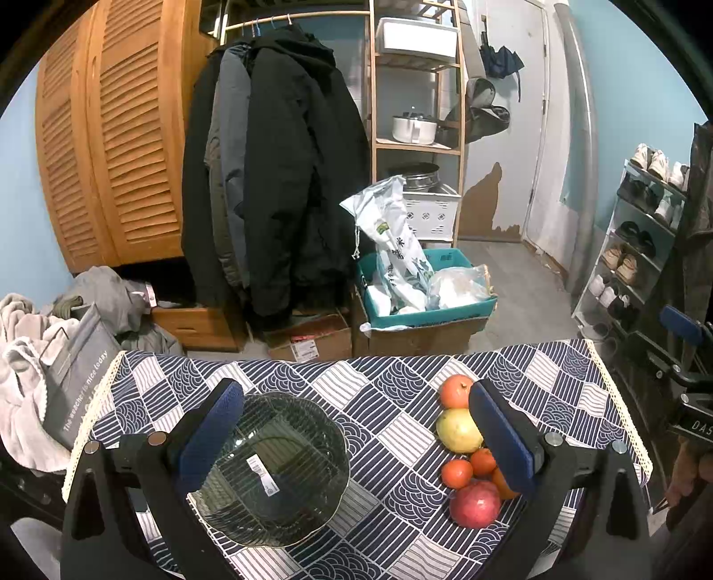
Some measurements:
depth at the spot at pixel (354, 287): 77.3cm
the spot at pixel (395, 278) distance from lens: 69.4cm
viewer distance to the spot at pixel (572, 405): 38.8cm
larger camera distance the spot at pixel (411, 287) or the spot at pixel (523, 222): the spot at pixel (523, 222)
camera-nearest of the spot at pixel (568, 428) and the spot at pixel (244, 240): the spot at pixel (568, 428)
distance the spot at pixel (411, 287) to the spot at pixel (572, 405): 49.5cm
